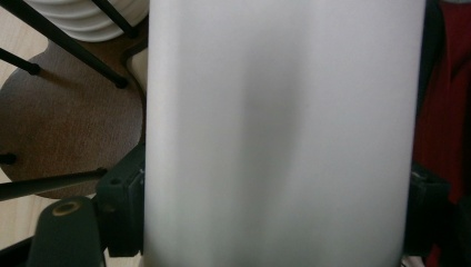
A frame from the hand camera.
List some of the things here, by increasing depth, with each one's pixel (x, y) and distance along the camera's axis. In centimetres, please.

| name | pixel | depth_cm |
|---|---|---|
| white ribbed pot | [83, 20] | 15.2 |
| brown wooden chair | [83, 111] | 16.9 |
| red cloth | [441, 144] | 19.1 |

